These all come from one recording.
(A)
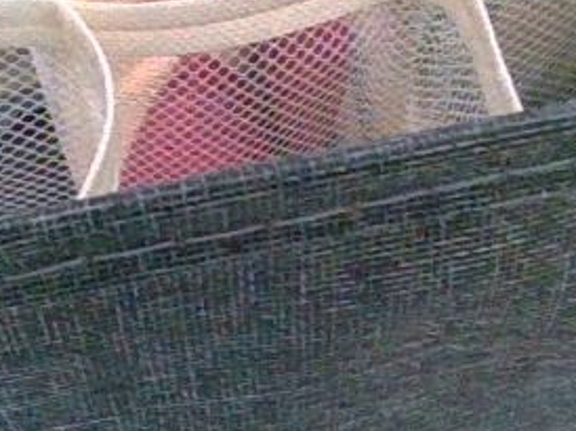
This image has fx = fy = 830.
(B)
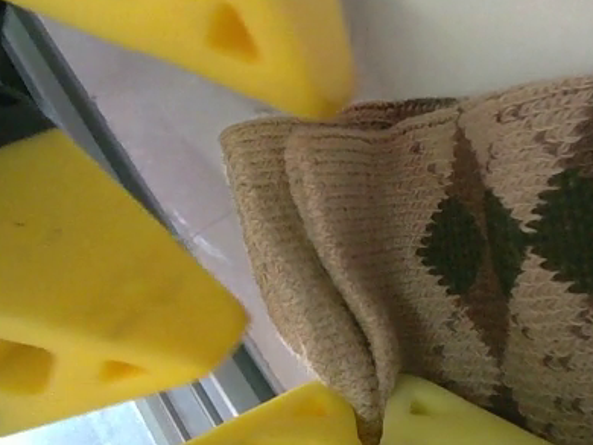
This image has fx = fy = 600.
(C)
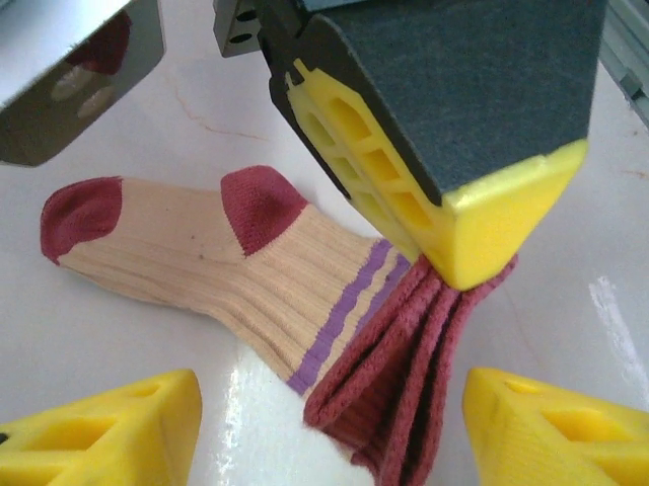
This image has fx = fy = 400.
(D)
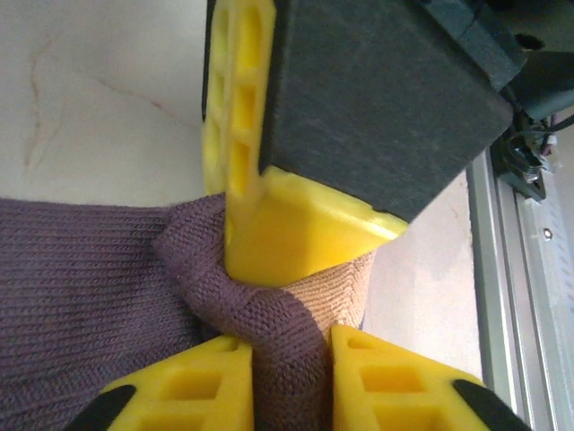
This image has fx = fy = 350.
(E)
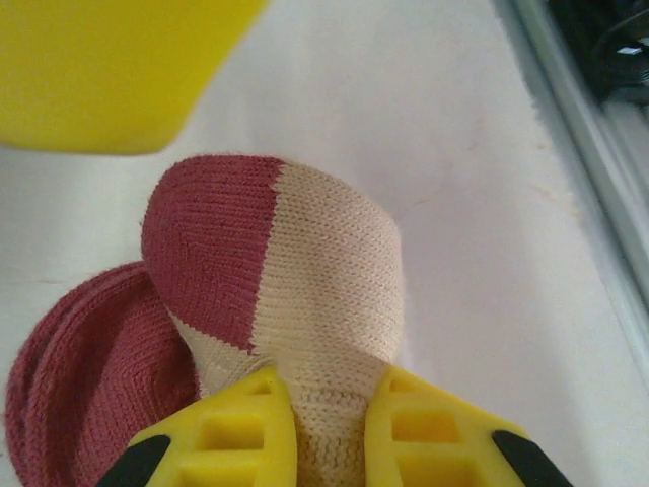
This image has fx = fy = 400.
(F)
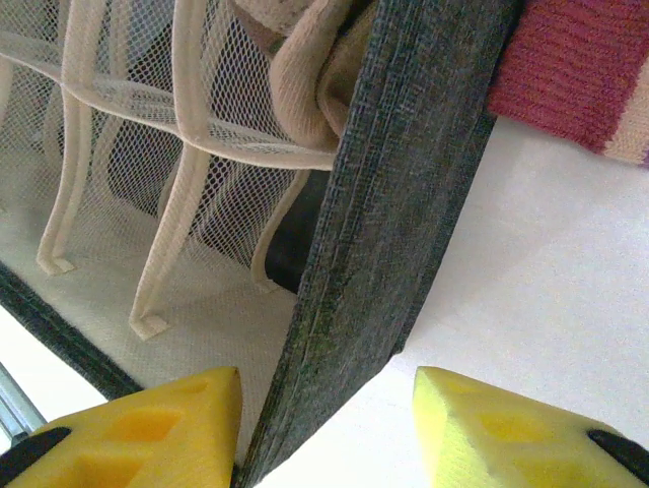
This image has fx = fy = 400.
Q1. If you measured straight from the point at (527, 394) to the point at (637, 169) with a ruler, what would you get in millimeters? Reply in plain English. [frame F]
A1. About 89 mm, straight-line.

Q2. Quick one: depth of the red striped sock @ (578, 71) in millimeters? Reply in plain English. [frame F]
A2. I'd say 125 mm.

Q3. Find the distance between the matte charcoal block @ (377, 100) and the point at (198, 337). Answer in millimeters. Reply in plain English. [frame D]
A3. Looks like 76 mm.

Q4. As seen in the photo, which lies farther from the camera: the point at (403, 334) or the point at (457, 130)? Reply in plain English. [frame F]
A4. I'd go with the point at (403, 334).

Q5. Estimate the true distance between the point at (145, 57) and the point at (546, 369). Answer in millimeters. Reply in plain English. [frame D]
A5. Around 288 mm, point to point.

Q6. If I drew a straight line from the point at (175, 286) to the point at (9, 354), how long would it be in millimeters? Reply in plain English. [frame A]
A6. I'd say 18 mm.

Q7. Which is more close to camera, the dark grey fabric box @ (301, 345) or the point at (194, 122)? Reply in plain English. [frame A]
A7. Should be the dark grey fabric box @ (301, 345).

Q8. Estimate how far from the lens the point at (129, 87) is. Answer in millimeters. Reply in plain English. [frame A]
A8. Maybe 130 mm.

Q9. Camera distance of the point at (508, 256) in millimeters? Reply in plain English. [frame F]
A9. Looks like 151 mm.

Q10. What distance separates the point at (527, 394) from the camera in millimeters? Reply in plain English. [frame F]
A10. I'd say 153 mm.

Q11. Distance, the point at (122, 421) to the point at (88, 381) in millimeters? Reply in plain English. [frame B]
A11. About 214 mm.

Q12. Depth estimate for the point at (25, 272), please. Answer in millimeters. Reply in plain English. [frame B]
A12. I'd estimate 91 mm.

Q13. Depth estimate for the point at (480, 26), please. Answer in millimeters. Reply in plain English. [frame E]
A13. The camera is 224 mm from the point at (480, 26).

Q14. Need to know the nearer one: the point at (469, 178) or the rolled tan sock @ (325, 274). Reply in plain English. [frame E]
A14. The rolled tan sock @ (325, 274) sits closer.

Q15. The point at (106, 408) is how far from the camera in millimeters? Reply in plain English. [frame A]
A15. Its depth is about 90 mm.

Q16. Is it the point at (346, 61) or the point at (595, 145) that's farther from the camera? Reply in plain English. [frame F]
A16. It would be the point at (595, 145).

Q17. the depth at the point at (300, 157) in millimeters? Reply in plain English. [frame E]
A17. About 160 mm from the camera.

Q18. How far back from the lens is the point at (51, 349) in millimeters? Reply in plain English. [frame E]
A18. I'd say 94 mm.

